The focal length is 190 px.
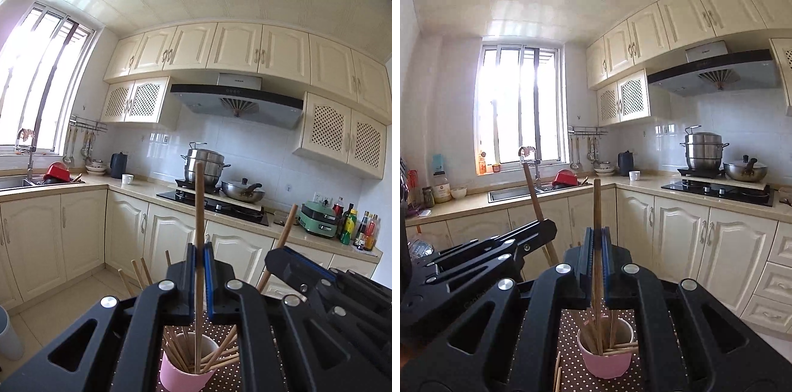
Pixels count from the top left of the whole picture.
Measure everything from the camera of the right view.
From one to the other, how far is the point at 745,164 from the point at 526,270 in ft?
5.209

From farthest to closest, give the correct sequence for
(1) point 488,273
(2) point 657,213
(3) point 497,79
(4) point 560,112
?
(4) point 560,112
(3) point 497,79
(2) point 657,213
(1) point 488,273

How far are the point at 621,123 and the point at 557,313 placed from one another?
1.974m

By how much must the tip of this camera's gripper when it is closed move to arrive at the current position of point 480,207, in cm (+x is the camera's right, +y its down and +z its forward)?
(-70.2, 5.2, 84.3)

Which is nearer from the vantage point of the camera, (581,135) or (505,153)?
(505,153)

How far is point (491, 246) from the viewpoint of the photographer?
128mm

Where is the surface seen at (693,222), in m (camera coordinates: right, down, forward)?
(0.570, 0.161, 0.978)

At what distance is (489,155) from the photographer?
1.513m

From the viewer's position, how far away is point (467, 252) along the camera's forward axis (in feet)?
0.378

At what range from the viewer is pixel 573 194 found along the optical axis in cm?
133.1

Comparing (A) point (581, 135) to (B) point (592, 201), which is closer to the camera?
(B) point (592, 201)

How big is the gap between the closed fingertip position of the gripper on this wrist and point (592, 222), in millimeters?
1340

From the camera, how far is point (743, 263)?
2.329 feet

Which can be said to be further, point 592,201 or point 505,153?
point 505,153

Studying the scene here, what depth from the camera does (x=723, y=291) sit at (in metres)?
0.821

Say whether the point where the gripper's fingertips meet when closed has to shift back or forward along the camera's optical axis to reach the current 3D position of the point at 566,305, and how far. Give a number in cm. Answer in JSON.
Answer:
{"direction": "back", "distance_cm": 6.3}

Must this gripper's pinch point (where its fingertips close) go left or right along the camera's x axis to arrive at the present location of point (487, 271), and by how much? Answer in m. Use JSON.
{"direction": "left", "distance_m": 0.054}

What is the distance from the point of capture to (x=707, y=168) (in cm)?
105.5

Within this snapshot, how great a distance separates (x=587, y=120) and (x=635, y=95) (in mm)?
644

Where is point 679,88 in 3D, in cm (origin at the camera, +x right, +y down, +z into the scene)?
(66.0, -83.5, 116.9)

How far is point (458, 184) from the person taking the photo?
4.224ft

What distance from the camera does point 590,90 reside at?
1.866 meters

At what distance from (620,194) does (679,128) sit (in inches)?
32.39

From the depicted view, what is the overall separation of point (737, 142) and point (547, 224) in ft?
4.962

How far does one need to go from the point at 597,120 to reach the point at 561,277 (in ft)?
6.893

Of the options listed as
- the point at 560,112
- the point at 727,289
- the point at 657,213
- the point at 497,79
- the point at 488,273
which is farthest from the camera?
the point at 560,112

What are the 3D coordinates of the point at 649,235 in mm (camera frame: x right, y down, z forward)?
(395, 299, 1319)
